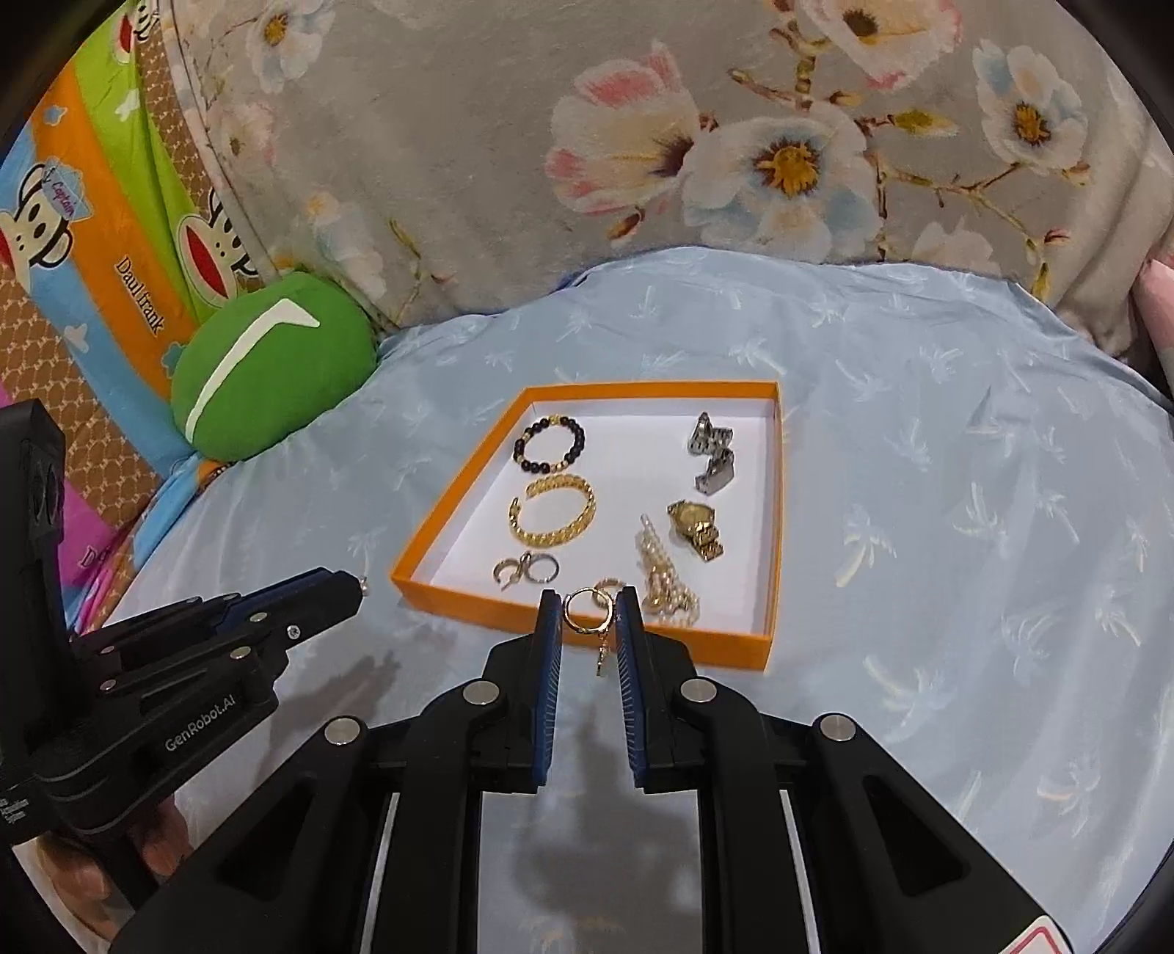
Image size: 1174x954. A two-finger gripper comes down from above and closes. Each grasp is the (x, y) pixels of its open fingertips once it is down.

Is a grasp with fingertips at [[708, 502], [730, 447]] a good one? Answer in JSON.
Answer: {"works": false, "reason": "finger_hits_object"}

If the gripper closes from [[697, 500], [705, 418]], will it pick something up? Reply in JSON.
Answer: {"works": true}

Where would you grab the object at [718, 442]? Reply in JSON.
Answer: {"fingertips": [[693, 420], [731, 497]]}

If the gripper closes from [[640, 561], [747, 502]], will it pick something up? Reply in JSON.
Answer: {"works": false, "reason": "blocked"}

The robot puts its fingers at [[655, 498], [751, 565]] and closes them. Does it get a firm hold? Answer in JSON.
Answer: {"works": true}

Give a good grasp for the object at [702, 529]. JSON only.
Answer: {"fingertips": [[668, 492], [729, 577]]}

